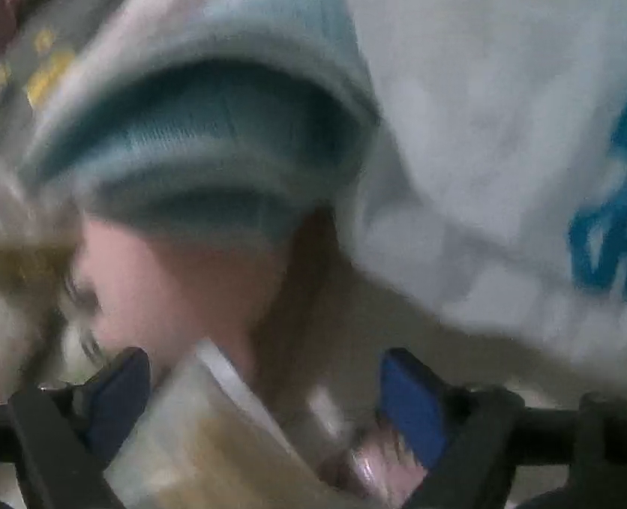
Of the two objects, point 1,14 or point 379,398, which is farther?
point 1,14

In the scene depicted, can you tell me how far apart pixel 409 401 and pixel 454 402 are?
17 millimetres

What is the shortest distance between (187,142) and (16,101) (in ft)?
1.547

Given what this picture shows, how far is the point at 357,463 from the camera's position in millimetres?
188

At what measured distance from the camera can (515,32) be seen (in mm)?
114

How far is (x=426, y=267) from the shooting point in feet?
0.500

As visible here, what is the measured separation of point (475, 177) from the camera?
0.127 meters

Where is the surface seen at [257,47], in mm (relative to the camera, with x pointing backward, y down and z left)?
(-144, -56, 14)

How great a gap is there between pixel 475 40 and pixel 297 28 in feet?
0.172

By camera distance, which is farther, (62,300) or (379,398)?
(62,300)

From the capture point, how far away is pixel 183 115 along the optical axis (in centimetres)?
14.9

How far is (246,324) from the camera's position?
210mm

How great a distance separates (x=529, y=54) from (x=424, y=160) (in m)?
0.039

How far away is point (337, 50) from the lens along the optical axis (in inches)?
6.01

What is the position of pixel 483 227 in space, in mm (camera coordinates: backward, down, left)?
(-131, -6, -41)

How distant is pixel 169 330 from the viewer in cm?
20.8

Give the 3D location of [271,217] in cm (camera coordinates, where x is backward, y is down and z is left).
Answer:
(-18.7, -1.3, 1.4)

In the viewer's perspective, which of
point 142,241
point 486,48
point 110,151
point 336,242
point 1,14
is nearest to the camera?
point 486,48

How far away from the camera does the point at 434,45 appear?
129 mm

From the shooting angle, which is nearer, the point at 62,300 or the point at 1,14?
the point at 62,300

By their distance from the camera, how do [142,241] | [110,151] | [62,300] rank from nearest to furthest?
[110,151] < [142,241] < [62,300]

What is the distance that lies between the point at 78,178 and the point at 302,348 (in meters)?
0.115

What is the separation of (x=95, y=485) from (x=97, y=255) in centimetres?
18.8
